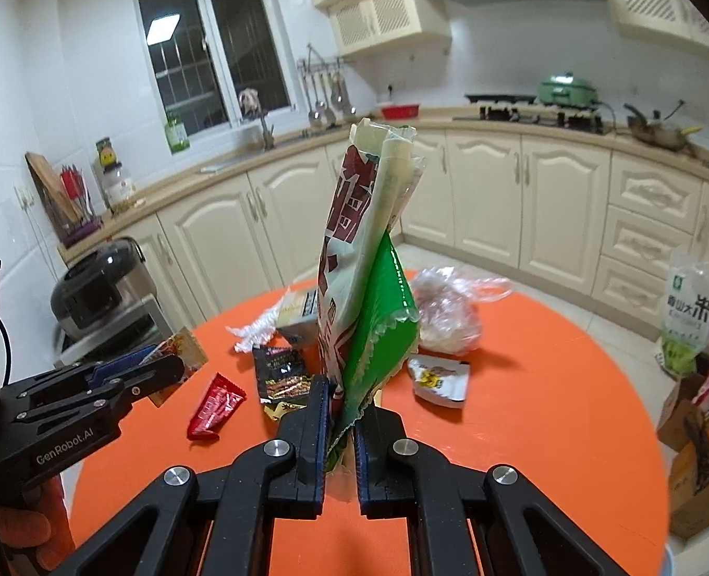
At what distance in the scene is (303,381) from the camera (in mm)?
280

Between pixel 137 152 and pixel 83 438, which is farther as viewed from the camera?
pixel 137 152

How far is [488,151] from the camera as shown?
1.302 m

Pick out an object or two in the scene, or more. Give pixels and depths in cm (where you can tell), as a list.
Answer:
- small white-and-yellow packet (439, 380): 25.9 cm
- green wrapper (383, 322)
- dark snack packet (282, 372): 29.3 cm
- clear plastic bag (450, 314)
- red wrapper (216, 407): 27.2 cm

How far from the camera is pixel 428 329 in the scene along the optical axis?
27.9 centimetres

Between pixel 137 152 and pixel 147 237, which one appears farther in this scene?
pixel 137 152

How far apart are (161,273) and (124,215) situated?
1.030ft

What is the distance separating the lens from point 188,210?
121.4 centimetres

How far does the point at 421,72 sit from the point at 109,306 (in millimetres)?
2245

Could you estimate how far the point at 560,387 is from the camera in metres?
0.227

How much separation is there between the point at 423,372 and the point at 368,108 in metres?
2.398

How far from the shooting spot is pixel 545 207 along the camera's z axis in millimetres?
1210

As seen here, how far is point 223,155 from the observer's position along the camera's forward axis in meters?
1.686

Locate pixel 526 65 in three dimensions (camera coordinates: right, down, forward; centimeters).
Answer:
(98.6, -126.2, 130.4)

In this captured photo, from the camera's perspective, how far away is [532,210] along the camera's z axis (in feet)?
4.163

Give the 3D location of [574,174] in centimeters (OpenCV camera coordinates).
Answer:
(89.4, -46.7, 102.5)

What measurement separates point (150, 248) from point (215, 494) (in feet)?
4.525

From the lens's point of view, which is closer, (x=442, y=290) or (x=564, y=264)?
(x=442, y=290)
